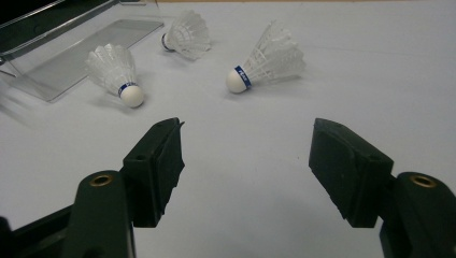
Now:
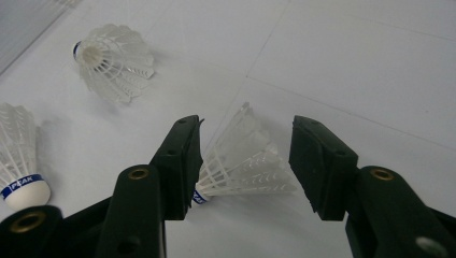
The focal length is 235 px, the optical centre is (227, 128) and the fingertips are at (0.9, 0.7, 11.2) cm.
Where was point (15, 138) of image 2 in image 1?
[124, 63]
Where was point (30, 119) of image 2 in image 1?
[132, 56]
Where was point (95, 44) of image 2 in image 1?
[175, 33]
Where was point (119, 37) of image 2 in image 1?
[192, 25]
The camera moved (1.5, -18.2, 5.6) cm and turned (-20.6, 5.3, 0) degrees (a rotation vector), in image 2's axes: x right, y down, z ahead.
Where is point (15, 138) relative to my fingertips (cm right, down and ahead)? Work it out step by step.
In image 1: (124, 63)
Lens distortion: small
Corrected for the turn = (124, 63) rotated by (20.6, -5.3, 0) degrees = (73, -50)
Disparity in y = -50 - 138 = -188 px
Pixels from centre = -50 - 128 = -178 px
Depth = (focal length * move down - pixels from centre * move ahead) / disparity = (235 * (-18.2) - (-178) * 5.6) / (-188) = (-4277 - (-996.8)) / (-188) = -3280.2 / (-188) = 17.4 cm
Right of the camera ~ -15.9 cm
Down from the camera ~ 0.7 cm
Offset = (right, down, depth) - fingertips = (-15.9, 0.7, 17.4) - (0.9, 0.7, 11.2) = (-16.8, 0.0, 6.2) cm
Between the fingers? no
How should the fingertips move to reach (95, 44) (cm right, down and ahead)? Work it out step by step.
In image 1: (175, 33)
Lens distortion: small
Corrected for the turn = (175, 33) rotated by (20.6, -5.3, 0) degrees = (134, -94)
Disparity in y = -94 - 44 = -138 px
Pixels from centre = -94 - 128 = -222 px
Depth = (focal length * move down - pixels from centre * move ahead) / disparity = (235 * (-18.2) - (-222) * 5.6) / (-138) = (-4277 - (-1243.2)) / (-138) = -3033.8 / (-138) = 22.0 cm
Right of the camera ~ -12.5 cm
Down from the camera ~ -8.0 cm
Offset = (right, down, depth) - fingertips = (-12.5, -8.0, 22.0) - (0.9, 0.7, 11.2) = (-13.4, -8.7, 10.8) cm
Between the fingers? no
